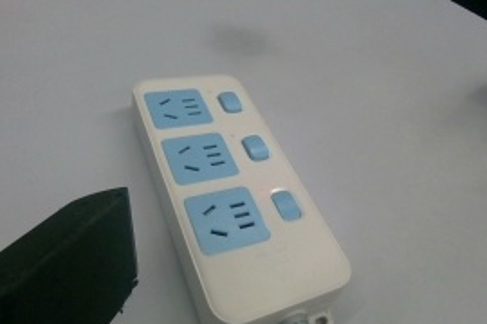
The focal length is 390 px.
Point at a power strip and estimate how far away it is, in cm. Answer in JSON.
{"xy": [266, 265], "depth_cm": 17.8}
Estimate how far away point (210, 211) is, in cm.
19.1
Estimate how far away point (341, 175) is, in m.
0.271
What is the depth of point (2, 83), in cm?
25.3
